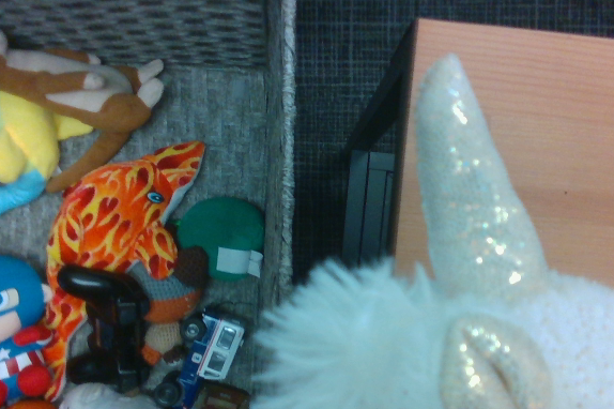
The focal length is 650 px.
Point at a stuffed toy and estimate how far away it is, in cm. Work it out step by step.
Location: (10, 292)
Opposite edges: (12, 257), (12, 399)
Apparent span = 399 - 257 = 142 px
Physical span ≈ 14.7 cm
Distance = focal length · physical span / apparent span = 650 · 14.7 / 142 = 67.3 cm
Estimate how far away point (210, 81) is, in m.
0.723
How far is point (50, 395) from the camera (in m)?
0.692
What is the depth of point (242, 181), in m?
0.732
